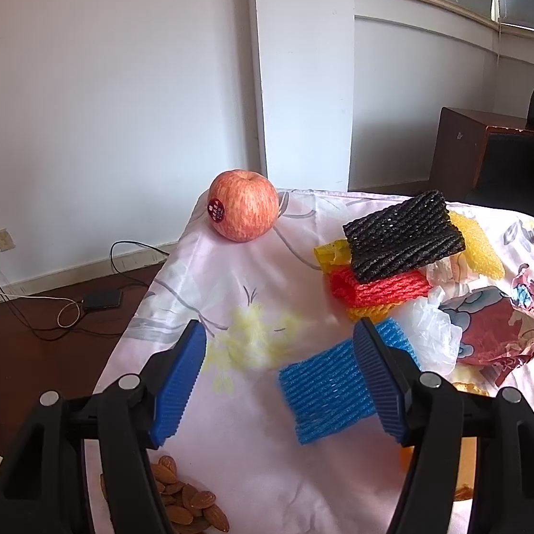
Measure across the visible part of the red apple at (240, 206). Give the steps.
True span ≈ 8.1 cm
Opposite edges: (207, 206), (279, 206)
Span in pixels = 279 − 207 = 72 px
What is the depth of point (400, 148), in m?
1.193
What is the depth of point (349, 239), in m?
0.250
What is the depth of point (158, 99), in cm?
71.6
